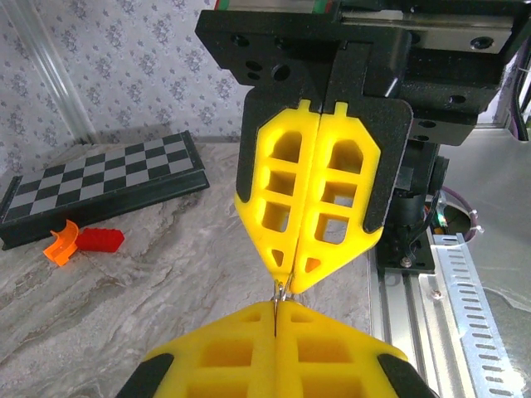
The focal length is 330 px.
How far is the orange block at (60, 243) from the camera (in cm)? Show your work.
Actual size ≈ 6.7 cm
Endpoints: (50, 260), (74, 224)
Apparent size = √((74 - 50)² + (260 - 224)²) = 43 px
Distance = focal length × actual size / apparent size = 330 × 6.7 / 43 = 51.4 cm
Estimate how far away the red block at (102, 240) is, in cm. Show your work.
Actual size ≈ 7.3 cm
Endpoints: (76, 239), (122, 241)
Apparent size = √((122 - 76)² + (241 - 239)²) = 46 px
Distance = focal length × actual size / apparent size = 330 × 7.3 / 46 = 52.4 cm
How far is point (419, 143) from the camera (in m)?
0.368
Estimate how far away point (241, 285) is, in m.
0.425
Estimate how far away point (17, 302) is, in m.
0.443
